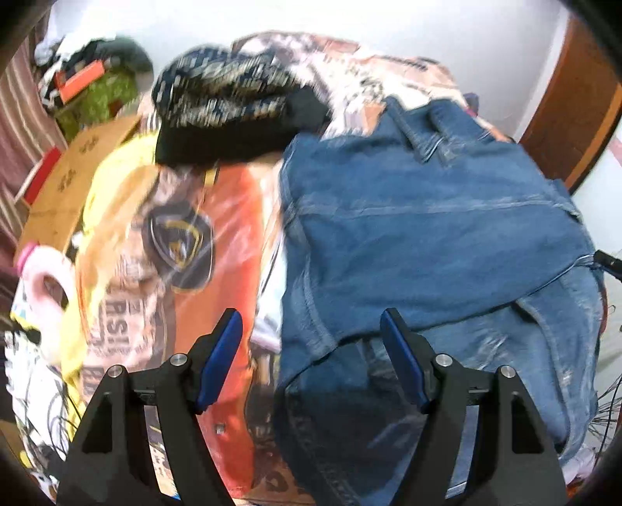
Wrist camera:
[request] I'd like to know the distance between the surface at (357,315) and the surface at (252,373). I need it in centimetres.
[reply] 11.2
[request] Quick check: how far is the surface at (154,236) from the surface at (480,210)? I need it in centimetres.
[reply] 37.9
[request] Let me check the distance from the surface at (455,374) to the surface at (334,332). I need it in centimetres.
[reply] 8.9
